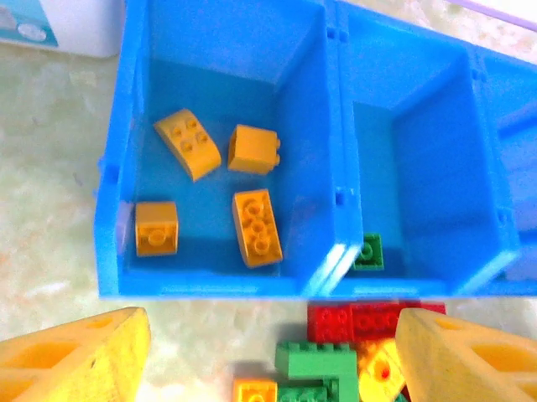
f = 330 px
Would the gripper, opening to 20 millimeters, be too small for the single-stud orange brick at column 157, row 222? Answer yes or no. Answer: Yes.
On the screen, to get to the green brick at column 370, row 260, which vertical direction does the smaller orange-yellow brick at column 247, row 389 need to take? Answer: up
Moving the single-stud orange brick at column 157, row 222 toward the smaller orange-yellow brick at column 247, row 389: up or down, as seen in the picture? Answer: down
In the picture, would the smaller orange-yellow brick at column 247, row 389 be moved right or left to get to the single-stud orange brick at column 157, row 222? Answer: left
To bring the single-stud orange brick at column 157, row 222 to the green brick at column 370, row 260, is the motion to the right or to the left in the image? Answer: right
